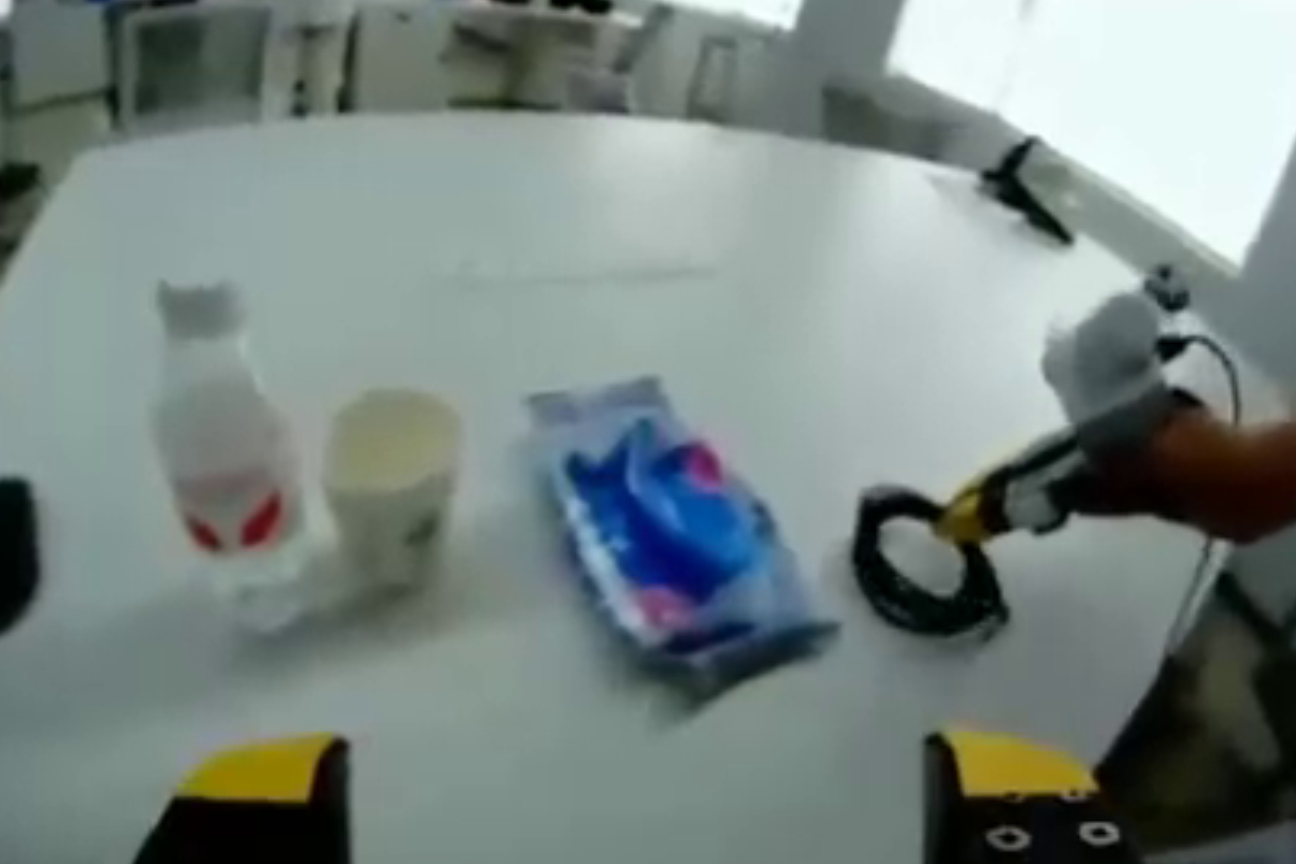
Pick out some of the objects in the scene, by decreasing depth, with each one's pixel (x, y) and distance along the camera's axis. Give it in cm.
- office chair: [614, 88]; 270.1 cm
- black cable coil: [978, 604]; 38.3 cm
- blue plastic packet: [678, 556]; 34.3 cm
- paper cup: [391, 456]; 29.6 cm
- clear plastic bottle: [230, 462]; 21.8 cm

